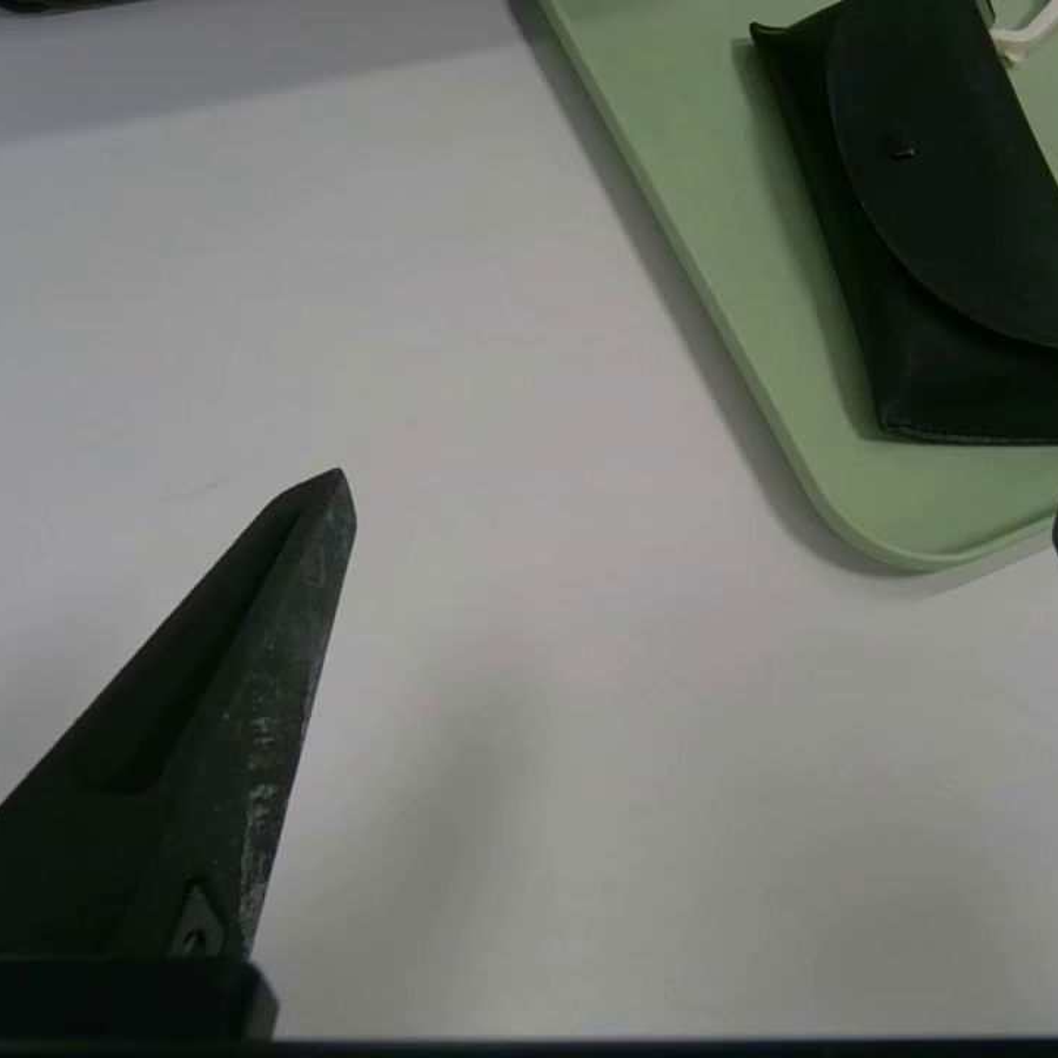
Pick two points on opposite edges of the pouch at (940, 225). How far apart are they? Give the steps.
True span ≈ 6.7 cm
Endpoints: (830, 261), (1056, 188)
Span in the image = √((1056 − 830)² + (261 − 188)²) = 237 px
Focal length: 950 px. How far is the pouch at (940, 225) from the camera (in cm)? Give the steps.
Distance from the camera = focal length × true span / span in the image = 950 × 6.7 / 237 = 26.9 cm
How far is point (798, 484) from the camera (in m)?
0.267
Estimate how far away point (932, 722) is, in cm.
24.5
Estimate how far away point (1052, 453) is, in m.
0.281
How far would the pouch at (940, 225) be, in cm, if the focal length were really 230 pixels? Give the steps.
Distance from the camera = focal length × true span / span in the image = 230 × 6.7 / 237 = 6.5 cm
